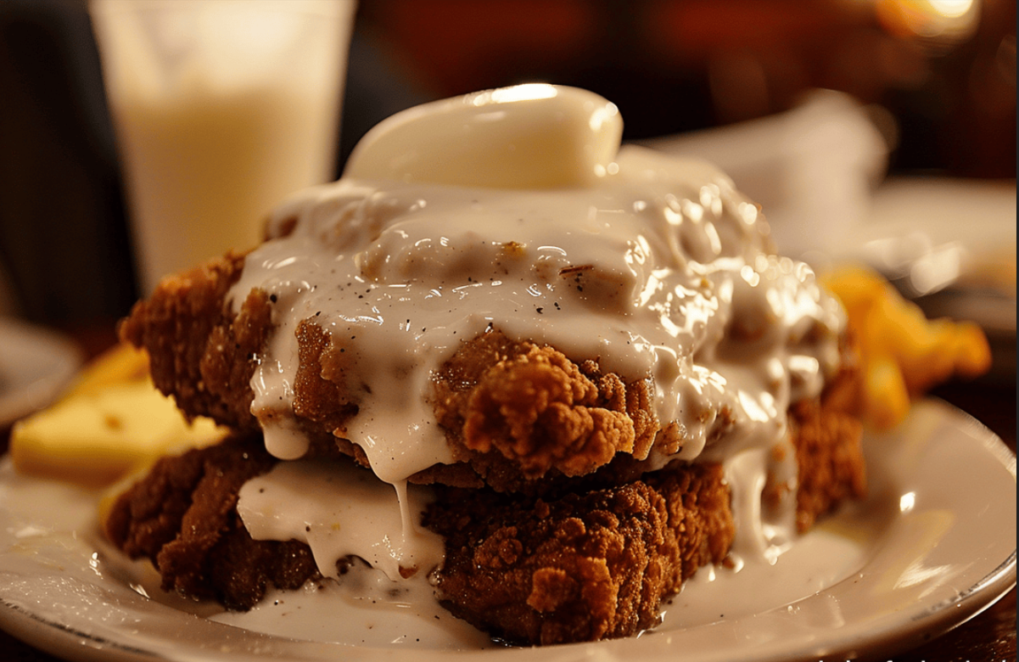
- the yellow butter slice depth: 29 cm
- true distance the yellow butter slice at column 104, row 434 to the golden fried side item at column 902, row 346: 18 cm
